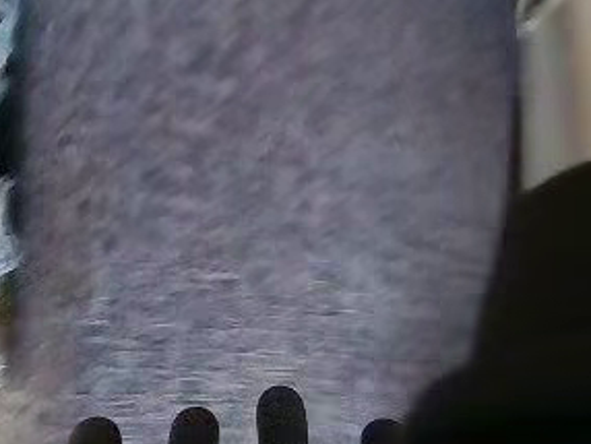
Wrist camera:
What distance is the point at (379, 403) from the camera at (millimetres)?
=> The estimated depth of the point at (379, 403) from the camera is 353 millimetres.
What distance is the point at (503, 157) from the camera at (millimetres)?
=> The estimated depth of the point at (503, 157) from the camera is 482 millimetres.
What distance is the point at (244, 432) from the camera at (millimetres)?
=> The estimated depth of the point at (244, 432) from the camera is 287 millimetres.
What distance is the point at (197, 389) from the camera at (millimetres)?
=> The estimated depth of the point at (197, 389) from the camera is 275 millimetres.
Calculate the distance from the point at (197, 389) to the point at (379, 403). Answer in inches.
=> The direct distance between the point at (197, 389) and the point at (379, 403) works out to 4.8 inches.
